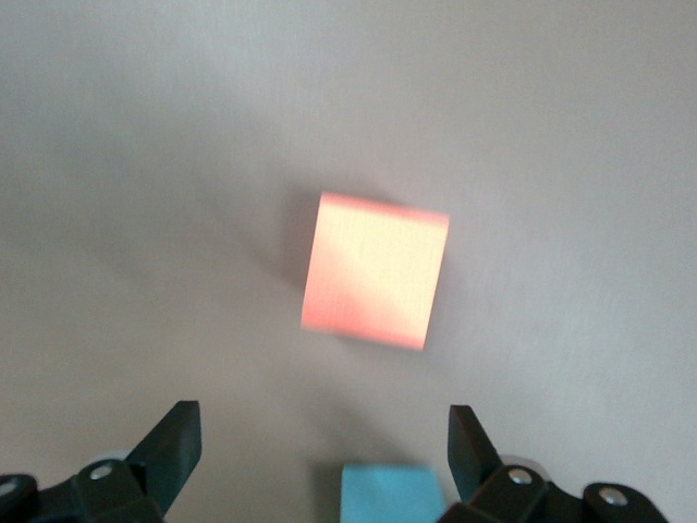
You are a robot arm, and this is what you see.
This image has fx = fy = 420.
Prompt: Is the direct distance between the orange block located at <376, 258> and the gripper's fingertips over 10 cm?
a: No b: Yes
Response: a

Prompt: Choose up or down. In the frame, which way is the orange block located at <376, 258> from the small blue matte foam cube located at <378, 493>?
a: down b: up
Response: b

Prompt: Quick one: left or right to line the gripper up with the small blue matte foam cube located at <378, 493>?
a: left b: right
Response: b

